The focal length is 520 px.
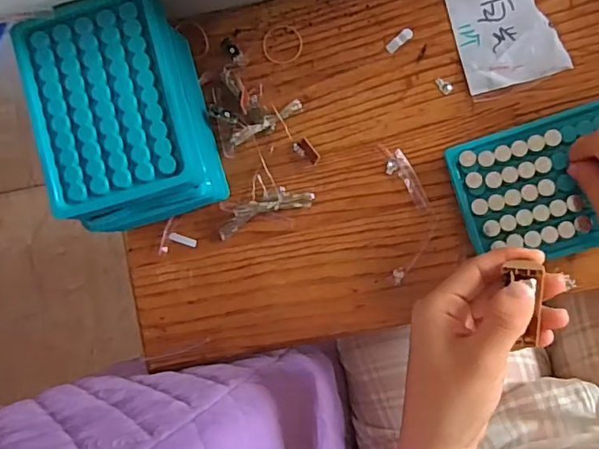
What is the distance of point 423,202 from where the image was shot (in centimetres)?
37.2

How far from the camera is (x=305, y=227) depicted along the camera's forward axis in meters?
0.393

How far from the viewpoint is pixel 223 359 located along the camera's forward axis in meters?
0.408

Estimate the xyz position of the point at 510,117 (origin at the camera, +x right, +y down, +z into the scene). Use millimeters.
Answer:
(152, -77, 361)

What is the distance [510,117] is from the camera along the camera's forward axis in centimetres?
36.1

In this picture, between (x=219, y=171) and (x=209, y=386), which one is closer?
(x=209, y=386)

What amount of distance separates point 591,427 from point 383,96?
289mm

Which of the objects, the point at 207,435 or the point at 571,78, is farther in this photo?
the point at 571,78

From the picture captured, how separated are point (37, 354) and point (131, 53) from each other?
0.865 meters

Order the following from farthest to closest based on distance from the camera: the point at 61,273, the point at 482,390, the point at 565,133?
the point at 61,273
the point at 565,133
the point at 482,390

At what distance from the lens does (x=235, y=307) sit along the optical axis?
405mm

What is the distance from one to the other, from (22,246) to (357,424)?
0.815 meters

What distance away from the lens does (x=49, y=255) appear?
3.273ft

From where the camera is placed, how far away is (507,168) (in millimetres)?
346

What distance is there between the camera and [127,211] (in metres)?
0.363

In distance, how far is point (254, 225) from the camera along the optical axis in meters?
0.403

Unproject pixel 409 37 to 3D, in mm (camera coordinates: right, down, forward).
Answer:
(82, -138, 377)

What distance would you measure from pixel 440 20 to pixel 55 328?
0.924m

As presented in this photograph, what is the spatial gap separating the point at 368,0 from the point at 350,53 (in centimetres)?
4.1

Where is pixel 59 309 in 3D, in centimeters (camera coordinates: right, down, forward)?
(-44.2, 15.8, 100.9)

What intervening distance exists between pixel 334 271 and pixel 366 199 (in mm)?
59

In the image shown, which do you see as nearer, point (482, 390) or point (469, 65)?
point (482, 390)

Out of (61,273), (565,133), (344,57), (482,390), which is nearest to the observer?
(482,390)
